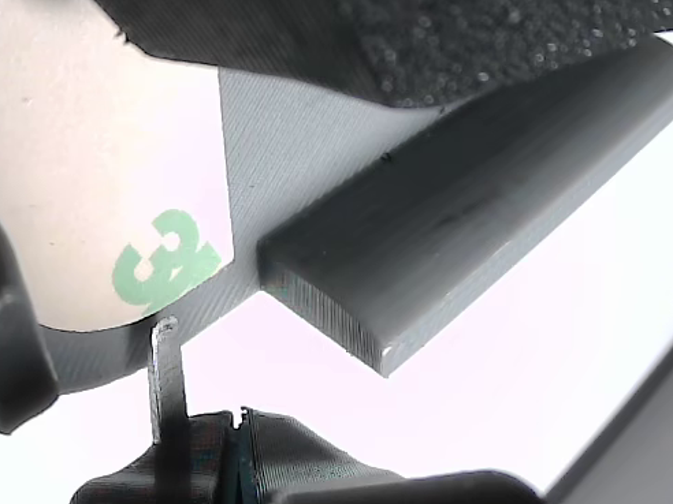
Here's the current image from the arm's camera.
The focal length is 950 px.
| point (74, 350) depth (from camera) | 99 mm |
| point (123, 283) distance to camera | 99 mm |
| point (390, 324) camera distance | 110 mm |
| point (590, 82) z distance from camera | 145 mm |
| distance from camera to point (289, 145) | 111 mm |
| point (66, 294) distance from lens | 93 mm |
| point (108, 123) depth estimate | 86 mm |
